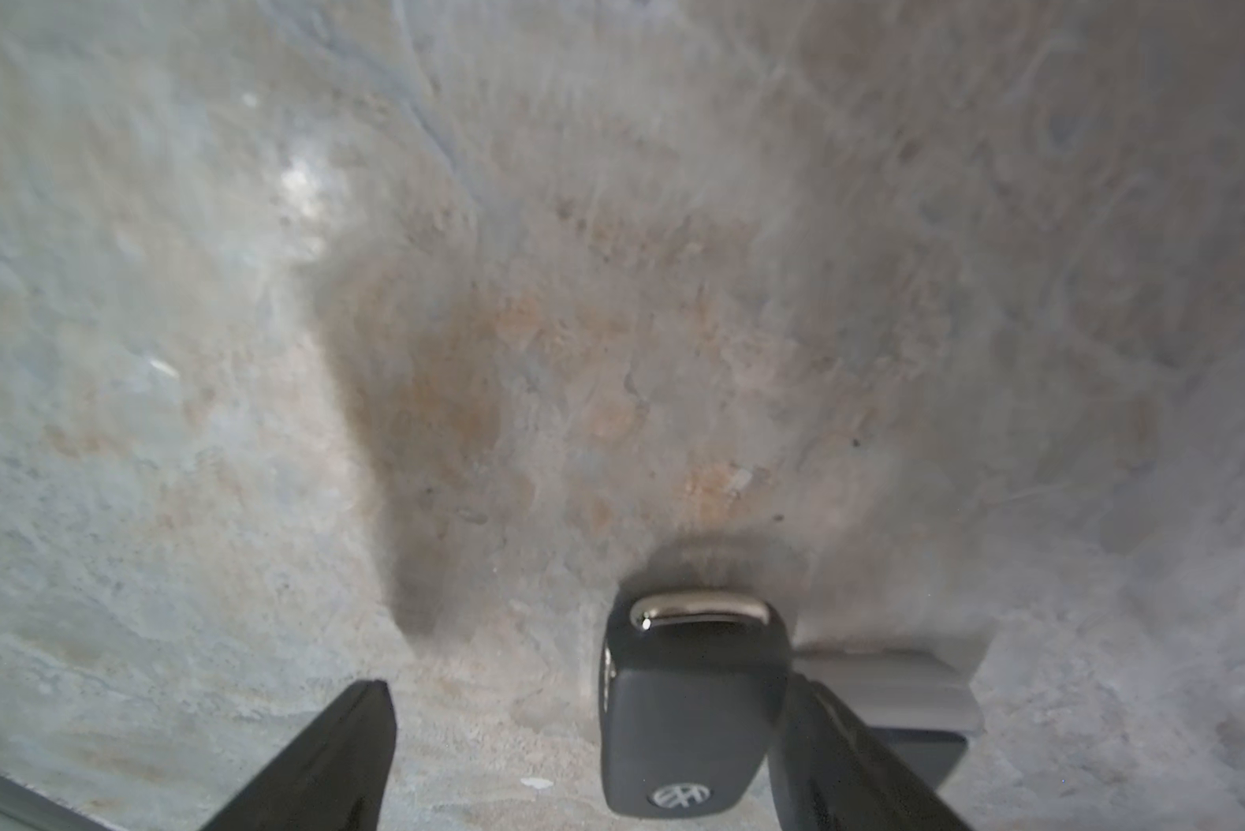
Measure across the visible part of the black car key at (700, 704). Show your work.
Real size ≈ 3.1 cm
Opposite edges: (599, 704), (782, 704)
Size in the image = 782 - 599 = 183 px
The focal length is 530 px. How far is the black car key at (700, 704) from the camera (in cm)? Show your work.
Distance from the camera = focal length · real size / size in the image = 530 · 3.1 / 183 = 9.0 cm
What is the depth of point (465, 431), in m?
0.072
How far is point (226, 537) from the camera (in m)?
0.083
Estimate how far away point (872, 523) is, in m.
0.087
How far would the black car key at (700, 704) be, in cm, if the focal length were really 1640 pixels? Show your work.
Distance from the camera = focal length · real size / size in the image = 1640 · 3.1 / 183 = 27.8 cm
